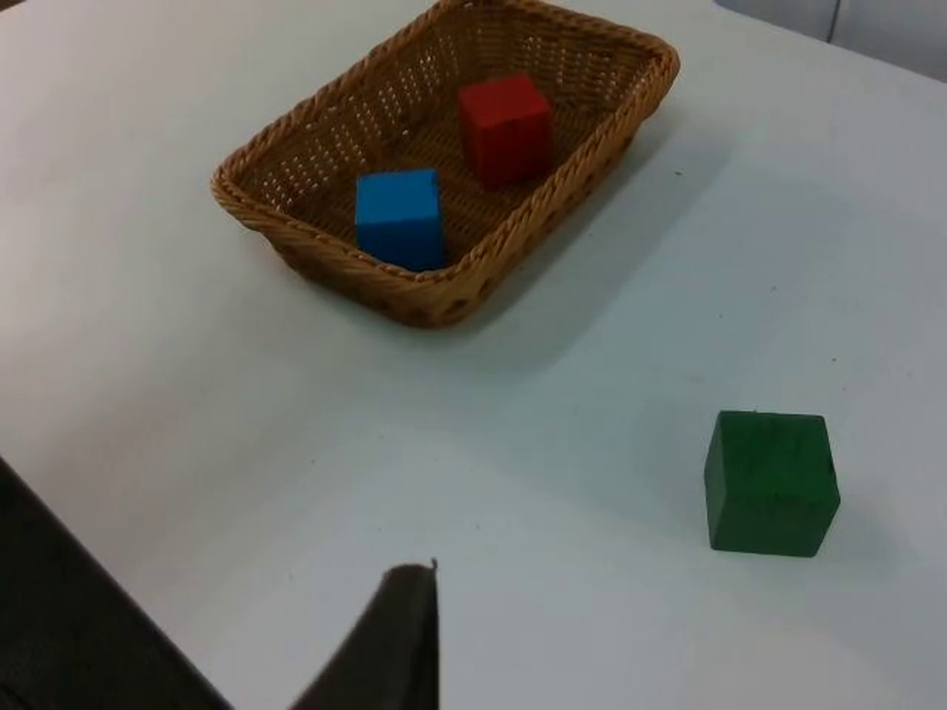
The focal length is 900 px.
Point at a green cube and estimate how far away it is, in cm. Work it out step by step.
Location: (770, 481)
Opposite edges: (768, 553), (776, 413)
Apparent size = sqrt((776 - 768)**2 + (553 - 413)**2) = 140 px
Real size ~ 6.7 cm
Distance from the camera = focal length * real size / apparent size = 900 * 6.7 / 140 = 43.1 cm
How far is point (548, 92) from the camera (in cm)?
68.0
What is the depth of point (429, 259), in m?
0.538
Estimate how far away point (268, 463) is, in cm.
48.5
